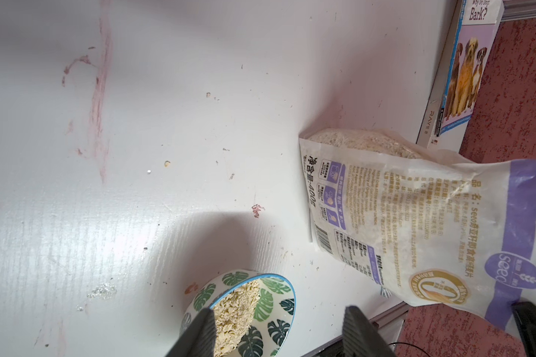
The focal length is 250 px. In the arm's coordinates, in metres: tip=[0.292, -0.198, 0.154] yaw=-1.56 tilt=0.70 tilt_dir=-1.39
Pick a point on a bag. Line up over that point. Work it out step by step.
Bag: at (467, 234)
Going straight down, the gripper lands at: (164, 193)
Error right in the picture ≈ 0.157 m
Error up in the picture ≈ -0.021 m
Picture right, in the arm's axes = (cos(yaw), sin(yaw)) = (cos(-1.56), sin(-1.56)) = (0.011, -1.000)
Picture up, in the arm's axes = (-sin(yaw), cos(yaw)) = (1.000, 0.011)
Move = error right · picture right + error up · picture up = 0.157 · (0.011, -1.000) + (-0.021) · (1.000, 0.011) = (-0.019, -0.157) m
Target = tip + move = (0.292, -0.198) + (-0.019, -0.157) = (0.273, -0.355) m
Length of the move = √((-0.019)² + (-0.157)²) = 0.158 m
Lined up to begin with (within 0.02 m)? 0.158 ≥ 0.02, so no
